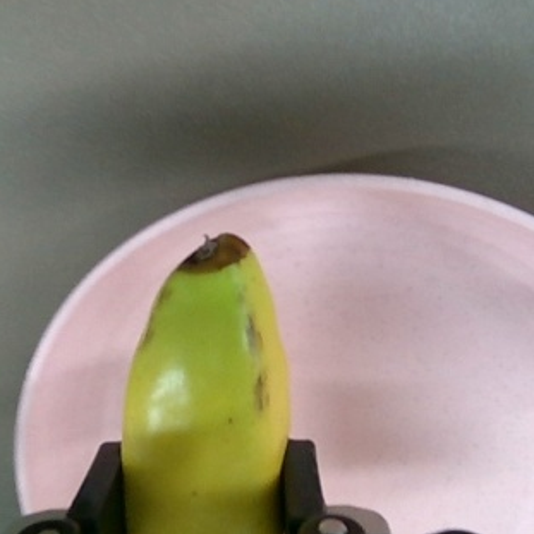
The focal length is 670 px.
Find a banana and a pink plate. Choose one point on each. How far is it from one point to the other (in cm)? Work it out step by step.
Banana: pixel (205, 407), depth ≈ 13.5 cm
Pink plate: pixel (491, 385), depth ≈ 19.3 cm
Gap across the image ≈ 8.0 cm
Depth gap = 19.3 − 13.5 = 5.8 cm
Distance = √(gap across the image² + depth gap²) = √(8.0² + 5.8²) = 9.9 cm
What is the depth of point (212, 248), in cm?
15.0
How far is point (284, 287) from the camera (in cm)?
19.2
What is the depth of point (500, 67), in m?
0.172
